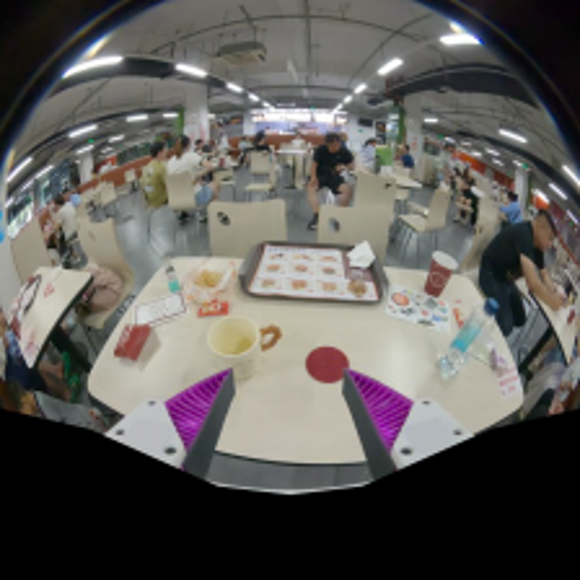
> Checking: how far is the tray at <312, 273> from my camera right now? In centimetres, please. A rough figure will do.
68 cm
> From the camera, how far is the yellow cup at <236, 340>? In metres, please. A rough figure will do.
0.43 m
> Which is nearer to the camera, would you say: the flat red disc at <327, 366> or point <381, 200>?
The flat red disc at <327, 366>
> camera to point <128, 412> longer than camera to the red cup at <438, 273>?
No
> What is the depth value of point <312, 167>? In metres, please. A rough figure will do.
2.45 m
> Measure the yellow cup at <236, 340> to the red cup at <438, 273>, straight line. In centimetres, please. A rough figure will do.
57 cm
